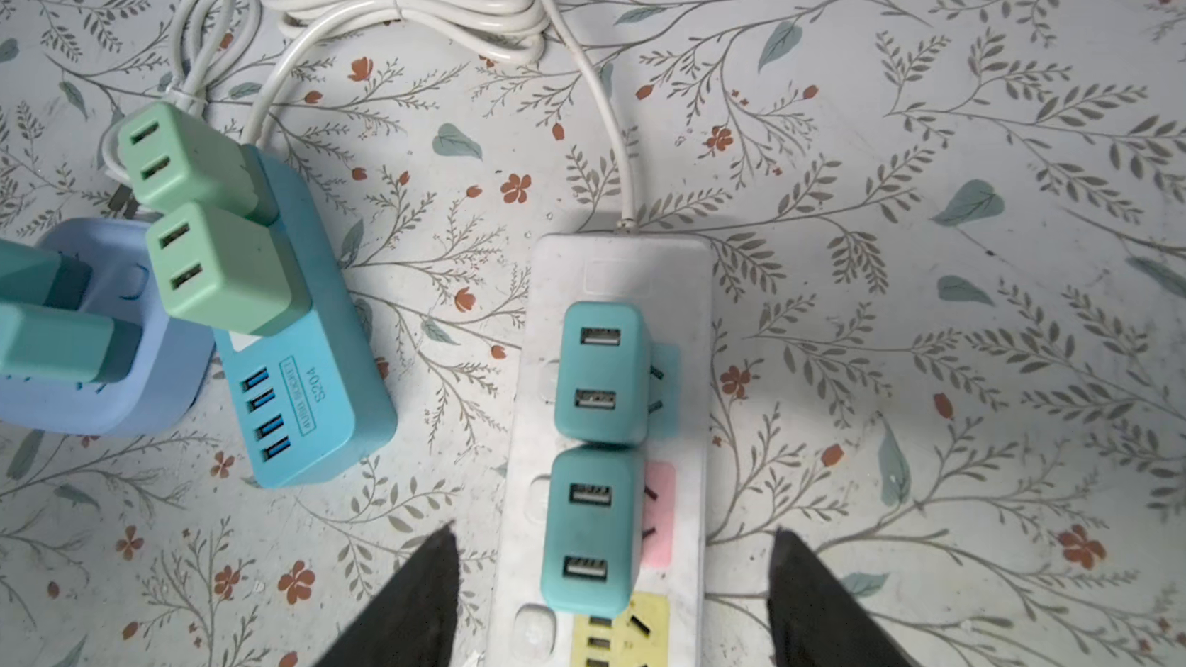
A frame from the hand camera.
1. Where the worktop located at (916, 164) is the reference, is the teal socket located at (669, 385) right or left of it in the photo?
Left
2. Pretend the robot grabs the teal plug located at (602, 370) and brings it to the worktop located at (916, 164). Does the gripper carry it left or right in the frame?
Right
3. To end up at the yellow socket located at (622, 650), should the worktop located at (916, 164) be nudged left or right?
Left
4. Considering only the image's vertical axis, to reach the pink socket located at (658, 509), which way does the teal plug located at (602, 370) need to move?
Down
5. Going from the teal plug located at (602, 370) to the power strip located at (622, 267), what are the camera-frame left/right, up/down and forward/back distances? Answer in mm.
Right: 7 mm / up: 31 mm / forward: 56 mm
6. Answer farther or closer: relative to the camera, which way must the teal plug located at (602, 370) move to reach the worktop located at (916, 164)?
Farther
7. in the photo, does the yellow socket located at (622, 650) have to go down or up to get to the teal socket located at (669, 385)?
Up
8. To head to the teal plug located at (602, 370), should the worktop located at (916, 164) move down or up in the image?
Down
